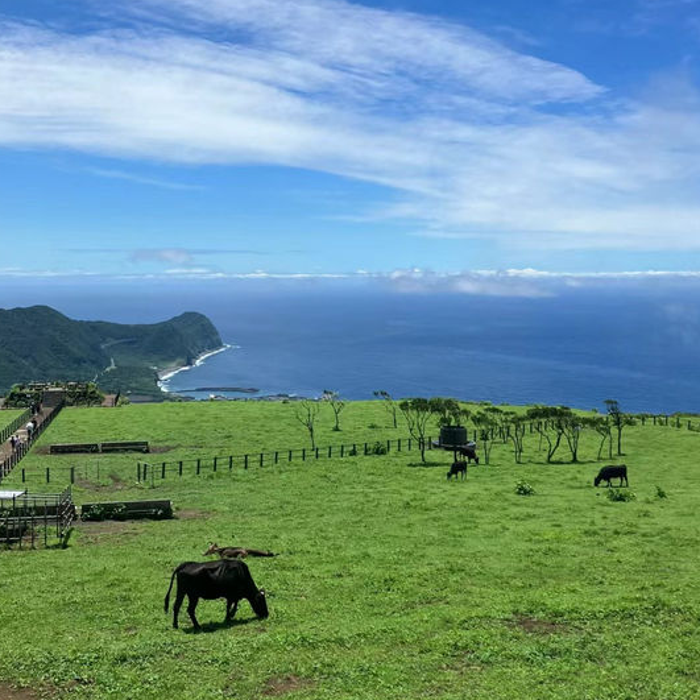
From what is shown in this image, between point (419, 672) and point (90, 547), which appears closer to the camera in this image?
point (419, 672)

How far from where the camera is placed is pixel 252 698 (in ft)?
44.3

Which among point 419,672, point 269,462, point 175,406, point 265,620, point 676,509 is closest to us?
point 419,672

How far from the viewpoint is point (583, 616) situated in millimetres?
17590

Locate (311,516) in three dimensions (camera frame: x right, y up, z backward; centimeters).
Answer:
(-180, -775, -3180)

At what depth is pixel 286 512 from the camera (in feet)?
108

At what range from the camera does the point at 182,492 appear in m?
38.9

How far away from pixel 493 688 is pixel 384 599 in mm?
5665

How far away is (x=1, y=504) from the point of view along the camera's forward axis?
110 ft

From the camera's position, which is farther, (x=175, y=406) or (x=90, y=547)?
(x=175, y=406)

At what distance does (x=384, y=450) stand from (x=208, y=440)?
1496 centimetres

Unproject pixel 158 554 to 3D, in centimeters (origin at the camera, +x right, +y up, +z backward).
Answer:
(-681, -728, -2410)

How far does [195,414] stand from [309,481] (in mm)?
32144

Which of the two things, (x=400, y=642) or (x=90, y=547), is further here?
(x=90, y=547)

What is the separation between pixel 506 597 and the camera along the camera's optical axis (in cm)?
1903

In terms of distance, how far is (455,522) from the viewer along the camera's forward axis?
29.7m

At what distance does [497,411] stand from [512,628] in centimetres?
5194

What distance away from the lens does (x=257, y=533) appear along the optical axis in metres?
27.9

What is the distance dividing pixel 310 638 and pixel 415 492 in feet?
71.1

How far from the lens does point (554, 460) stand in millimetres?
50290

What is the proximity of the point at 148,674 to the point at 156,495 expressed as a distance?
80.9ft

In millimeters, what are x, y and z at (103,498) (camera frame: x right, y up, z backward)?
(-13403, -8113, -36579)

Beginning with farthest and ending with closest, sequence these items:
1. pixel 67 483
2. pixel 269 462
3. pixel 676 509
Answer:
pixel 269 462
pixel 67 483
pixel 676 509
